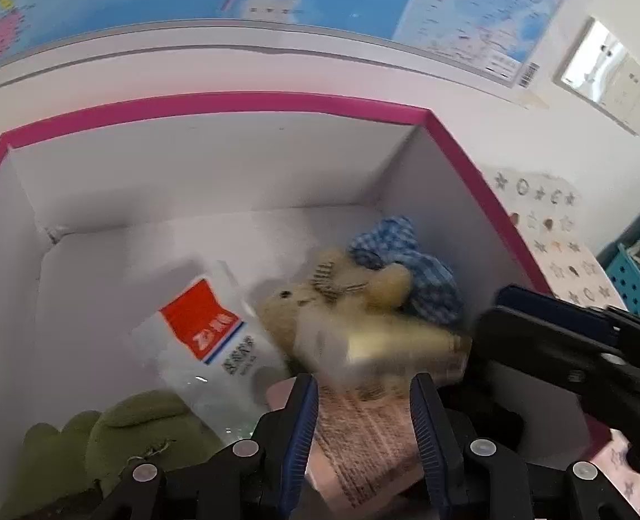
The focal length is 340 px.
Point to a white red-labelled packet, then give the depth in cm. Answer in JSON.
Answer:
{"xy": [202, 332], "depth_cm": 13.9}

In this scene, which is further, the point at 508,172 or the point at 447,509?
the point at 508,172

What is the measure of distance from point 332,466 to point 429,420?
59 mm

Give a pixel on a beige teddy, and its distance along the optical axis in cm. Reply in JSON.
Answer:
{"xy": [307, 299], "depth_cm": 19.1}

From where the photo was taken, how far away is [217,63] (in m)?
0.191

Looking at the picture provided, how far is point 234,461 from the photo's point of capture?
7.3 centimetres

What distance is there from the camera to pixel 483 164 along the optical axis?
12.89 inches

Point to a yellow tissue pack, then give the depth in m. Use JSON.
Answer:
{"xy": [392, 349], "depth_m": 0.148}

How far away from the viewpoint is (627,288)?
1.898 feet

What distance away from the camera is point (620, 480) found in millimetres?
175

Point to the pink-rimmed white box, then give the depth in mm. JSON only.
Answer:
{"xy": [208, 104], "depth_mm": 179}

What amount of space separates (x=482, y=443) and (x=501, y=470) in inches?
0.45

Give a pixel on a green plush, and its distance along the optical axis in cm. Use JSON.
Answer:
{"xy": [102, 444], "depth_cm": 9.5}

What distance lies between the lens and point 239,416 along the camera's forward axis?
0.128 m

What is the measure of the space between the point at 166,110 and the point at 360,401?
0.187m

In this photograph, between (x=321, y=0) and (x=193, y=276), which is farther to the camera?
(x=193, y=276)

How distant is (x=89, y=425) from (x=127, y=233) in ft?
0.493

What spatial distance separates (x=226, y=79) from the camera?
0.202 m

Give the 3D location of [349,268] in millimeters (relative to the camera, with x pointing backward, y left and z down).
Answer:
(-216, -19, 5)

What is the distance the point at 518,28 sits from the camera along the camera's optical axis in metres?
0.199

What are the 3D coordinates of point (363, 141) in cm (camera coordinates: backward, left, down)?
(-23.3, -2.9, -8.5)

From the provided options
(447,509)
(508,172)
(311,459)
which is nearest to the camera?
(447,509)

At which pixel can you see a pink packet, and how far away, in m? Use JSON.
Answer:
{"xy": [364, 450], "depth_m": 0.132}
